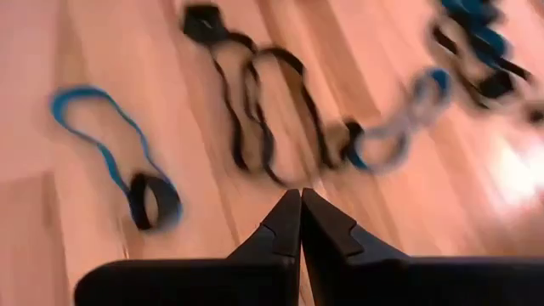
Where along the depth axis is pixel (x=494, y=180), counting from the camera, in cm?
29.0 cm
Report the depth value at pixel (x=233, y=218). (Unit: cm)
24.0 cm
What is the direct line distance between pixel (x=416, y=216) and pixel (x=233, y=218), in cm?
17.5 cm
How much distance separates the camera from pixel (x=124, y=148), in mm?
243 mm
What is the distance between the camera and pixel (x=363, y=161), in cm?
26.7 cm
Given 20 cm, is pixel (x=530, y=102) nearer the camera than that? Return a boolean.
false
